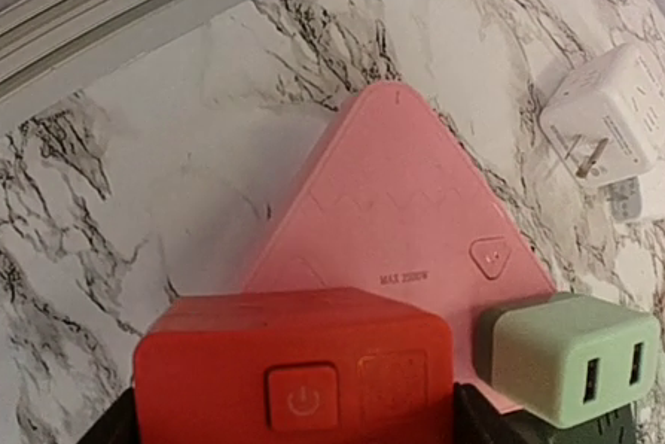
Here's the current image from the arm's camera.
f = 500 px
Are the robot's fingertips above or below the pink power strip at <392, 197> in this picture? below
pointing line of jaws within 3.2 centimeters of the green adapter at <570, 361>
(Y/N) N
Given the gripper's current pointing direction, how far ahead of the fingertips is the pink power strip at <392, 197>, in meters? roughly 0.066 meters
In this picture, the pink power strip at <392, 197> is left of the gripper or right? right
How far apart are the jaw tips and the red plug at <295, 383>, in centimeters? roughly 2.2 centimeters
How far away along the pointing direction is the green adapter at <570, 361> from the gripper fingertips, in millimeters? roughly 12 millimeters
